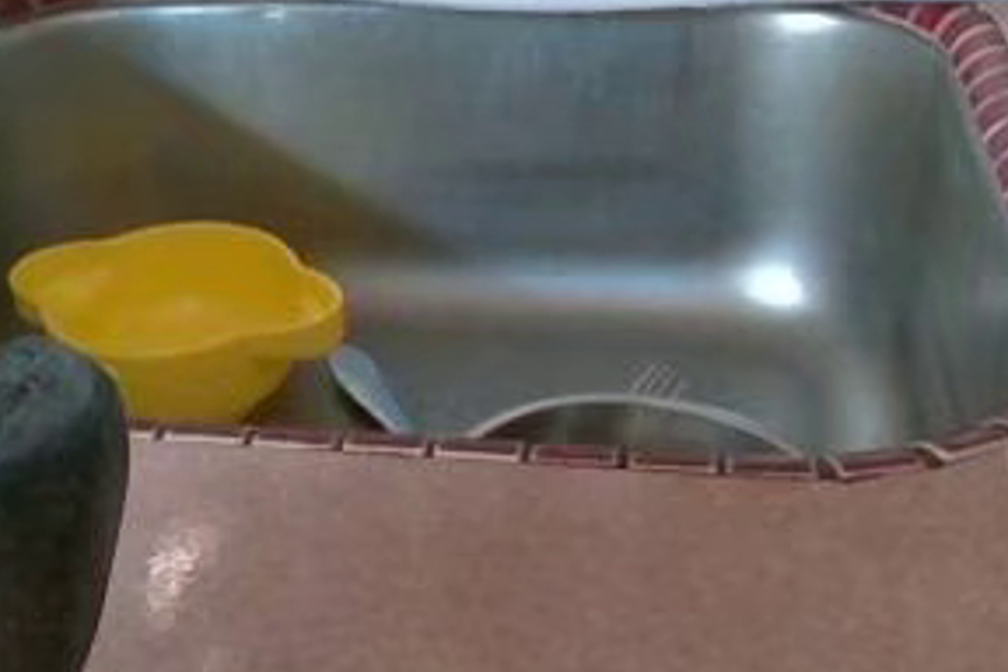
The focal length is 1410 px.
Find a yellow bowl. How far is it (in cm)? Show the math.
Location: (194, 313)
Opposite edges: (29, 322), (341, 322)
Size in pixels = 341 - 29 = 312 px
Actual size ≈ 12.9 cm
Depth = focal length × actual size / size in pixels = 1410 × 12.9 / 312 = 58.3 cm
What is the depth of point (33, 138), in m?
0.595
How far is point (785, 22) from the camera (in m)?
0.547
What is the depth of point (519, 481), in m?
0.273
